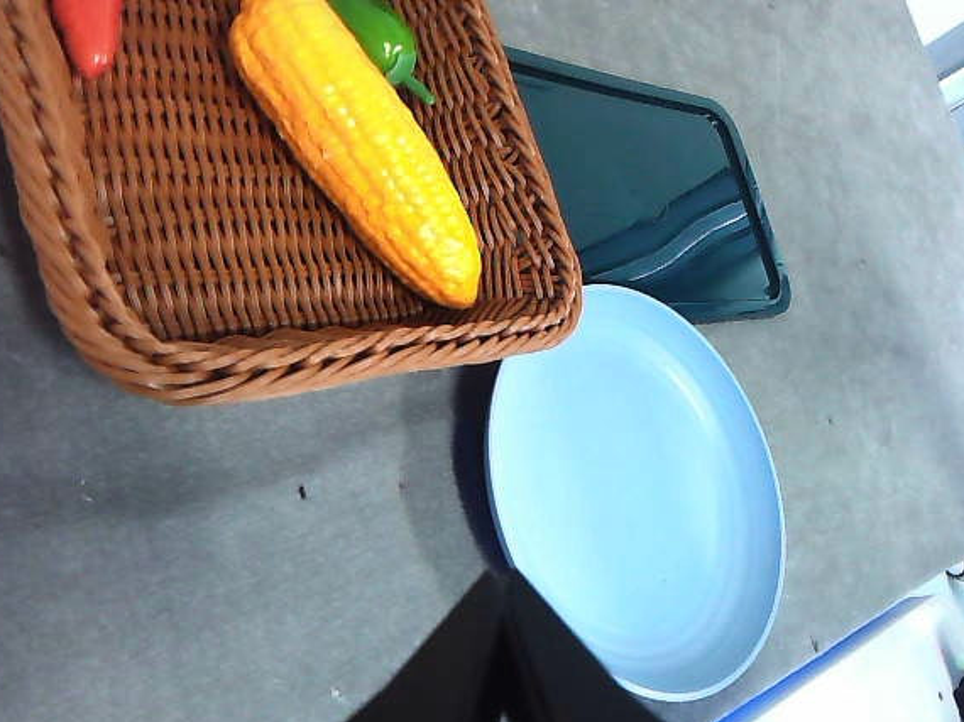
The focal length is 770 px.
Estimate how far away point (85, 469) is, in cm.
24.8
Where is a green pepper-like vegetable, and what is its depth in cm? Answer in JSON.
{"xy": [379, 29], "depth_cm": 31.9}
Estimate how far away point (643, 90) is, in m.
0.511
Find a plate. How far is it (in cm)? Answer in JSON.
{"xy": [631, 474], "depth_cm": 40.0}
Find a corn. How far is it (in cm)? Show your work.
Position in the image: (334, 109)
Edge pixels: (316, 183), (410, 113)
Size in the image = √((410 - 316)² + (183 - 113)²) = 117 px
Physical size ≈ 4.6 cm
Depth = focal length · physical size / size in the image = 770 · 4.6 / 117 = 30.3 cm
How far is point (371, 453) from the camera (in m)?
0.312
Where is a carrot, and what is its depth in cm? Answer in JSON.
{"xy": [87, 29], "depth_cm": 25.9}
